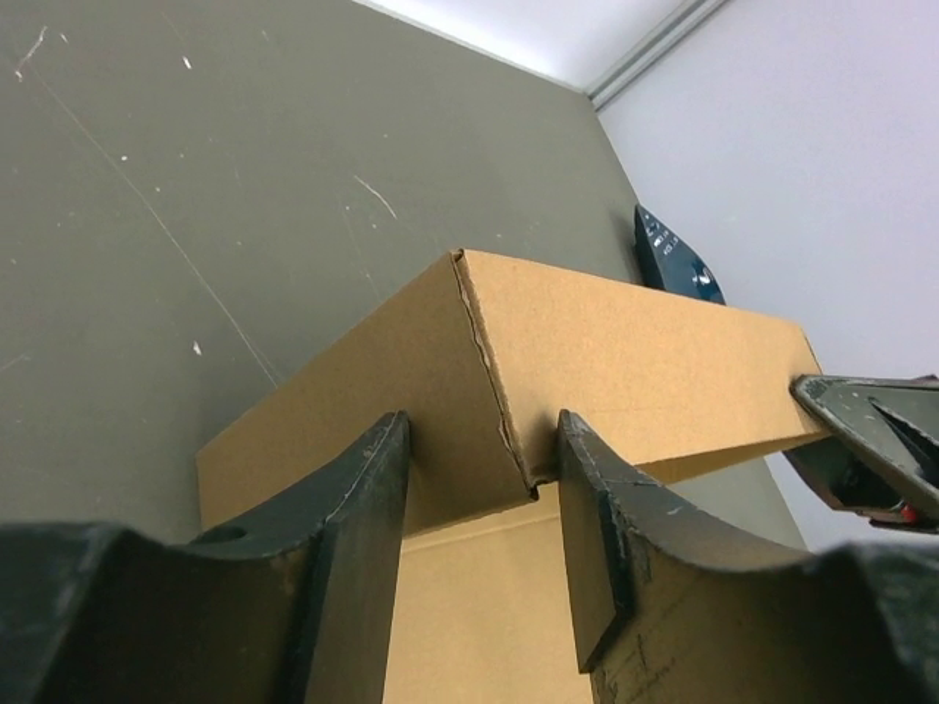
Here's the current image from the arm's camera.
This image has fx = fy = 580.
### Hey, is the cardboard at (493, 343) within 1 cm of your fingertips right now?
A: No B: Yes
A

